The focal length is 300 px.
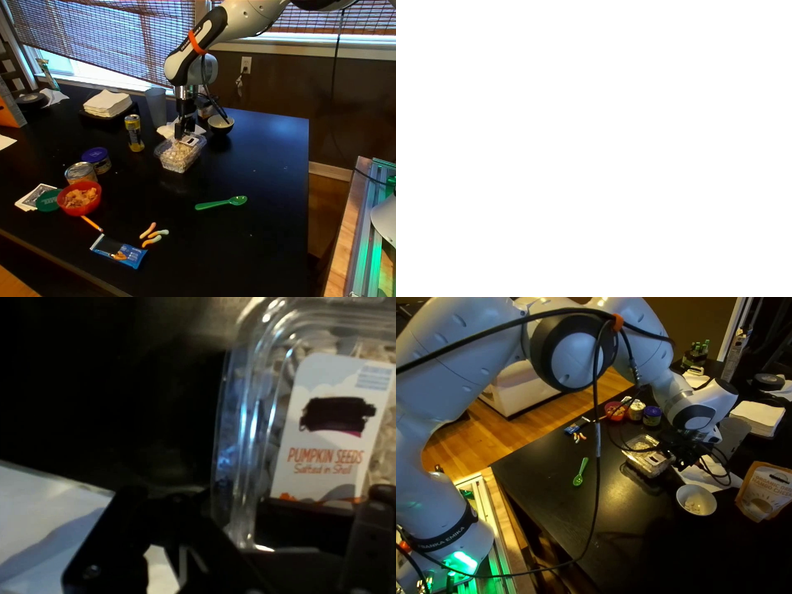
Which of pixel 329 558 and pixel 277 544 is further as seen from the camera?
pixel 277 544

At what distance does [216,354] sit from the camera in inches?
7.01

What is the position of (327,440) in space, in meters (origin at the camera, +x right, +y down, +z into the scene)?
(0.053, -0.002, 0.128)

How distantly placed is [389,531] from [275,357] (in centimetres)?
7.2

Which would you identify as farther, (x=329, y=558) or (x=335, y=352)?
(x=335, y=352)

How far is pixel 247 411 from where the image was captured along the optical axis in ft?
0.41

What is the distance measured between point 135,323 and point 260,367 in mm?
78

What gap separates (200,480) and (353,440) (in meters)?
0.10

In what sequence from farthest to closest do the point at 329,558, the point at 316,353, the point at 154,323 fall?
the point at 154,323, the point at 316,353, the point at 329,558

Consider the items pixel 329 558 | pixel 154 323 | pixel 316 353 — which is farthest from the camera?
pixel 154 323

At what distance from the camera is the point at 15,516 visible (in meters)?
0.16

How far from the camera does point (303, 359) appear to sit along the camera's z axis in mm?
117

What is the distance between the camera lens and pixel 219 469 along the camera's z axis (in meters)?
0.14

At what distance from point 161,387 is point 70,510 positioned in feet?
0.29

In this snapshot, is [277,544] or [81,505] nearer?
[277,544]

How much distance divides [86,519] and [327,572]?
0.14m

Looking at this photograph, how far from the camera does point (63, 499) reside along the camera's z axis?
169 mm

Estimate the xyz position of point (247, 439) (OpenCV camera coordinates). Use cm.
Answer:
(2.0, -0.2, 12.7)

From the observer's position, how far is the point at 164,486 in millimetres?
190

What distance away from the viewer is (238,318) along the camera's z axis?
17.6cm

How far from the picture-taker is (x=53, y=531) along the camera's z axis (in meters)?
0.17

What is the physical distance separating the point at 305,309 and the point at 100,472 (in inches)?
5.20

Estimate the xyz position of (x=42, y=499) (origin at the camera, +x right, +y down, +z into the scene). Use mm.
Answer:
(-87, 30, 166)
